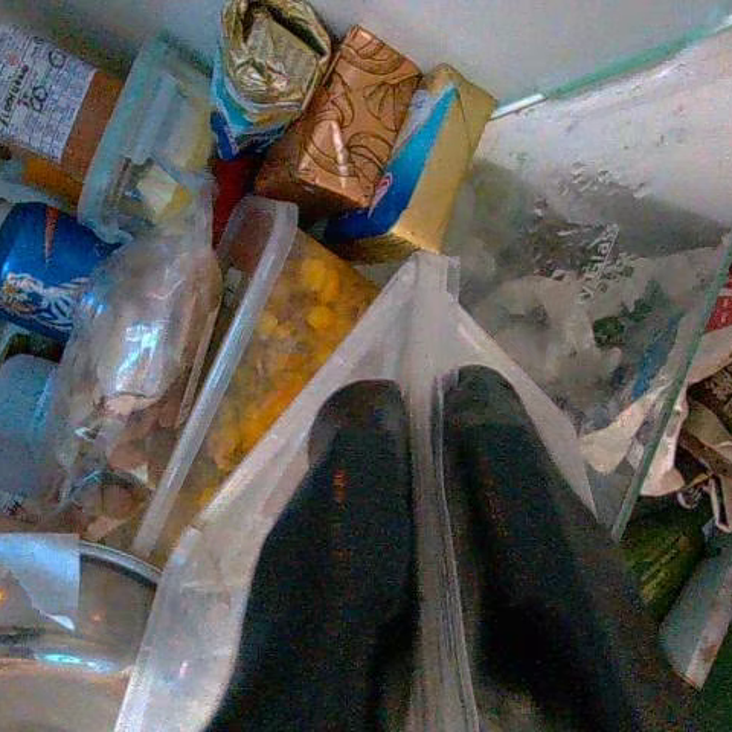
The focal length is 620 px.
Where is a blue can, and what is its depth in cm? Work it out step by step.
Position in the image: (31, 258)
Edges: (4, 319), (60, 212)
Size in pixels = sqrt((60 - 4)**2 + (319 - 212)**2) = 121 px
Actual size ~ 6.6 cm
Depth = focal length * actual size / size in pixels = 620 * 6.6 / 121 = 33.8 cm
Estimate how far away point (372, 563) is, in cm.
6.0
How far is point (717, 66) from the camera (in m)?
0.167
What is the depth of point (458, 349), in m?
0.108
